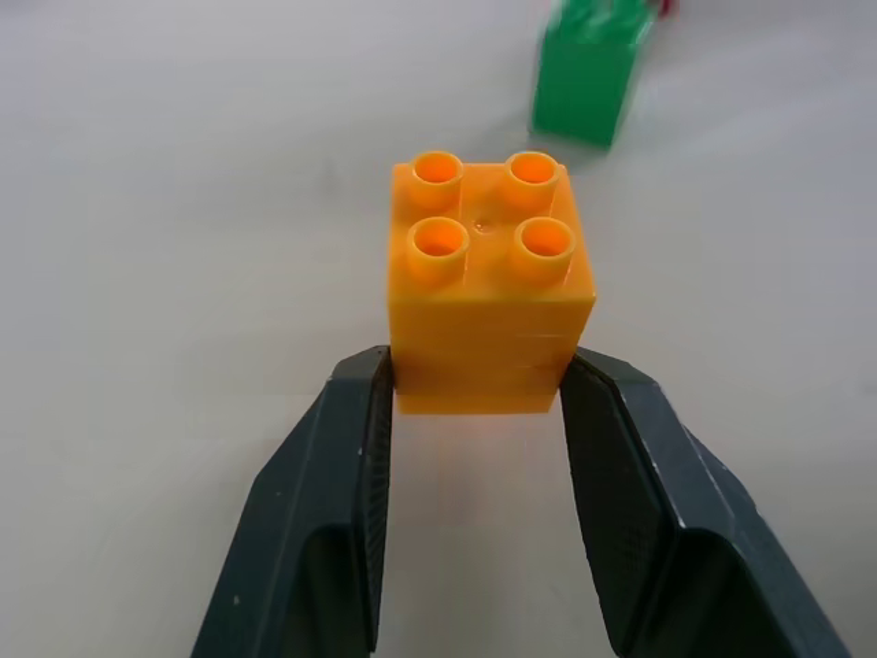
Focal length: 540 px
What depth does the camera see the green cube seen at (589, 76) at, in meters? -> Around 0.182 m.
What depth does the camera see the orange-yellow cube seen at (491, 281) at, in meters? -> Around 0.086 m.
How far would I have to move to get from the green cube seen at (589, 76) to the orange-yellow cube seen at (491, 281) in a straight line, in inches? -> Around 5.2 in.
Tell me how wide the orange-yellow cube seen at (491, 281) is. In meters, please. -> Around 0.032 m.
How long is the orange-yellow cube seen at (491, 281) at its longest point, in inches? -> Around 1.8 in.
